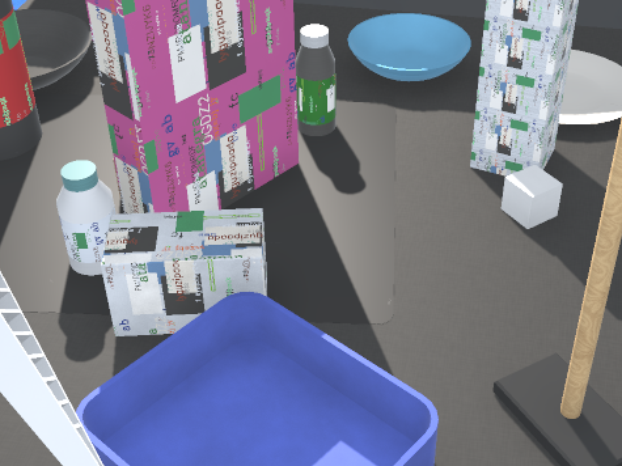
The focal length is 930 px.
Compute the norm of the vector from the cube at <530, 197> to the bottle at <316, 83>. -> 10.4 inches.
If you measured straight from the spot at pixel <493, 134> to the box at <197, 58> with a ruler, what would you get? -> 12.5 inches.
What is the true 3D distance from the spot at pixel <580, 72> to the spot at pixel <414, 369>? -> 21.0 inches.
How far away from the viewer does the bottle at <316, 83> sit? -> 38.7 inches.
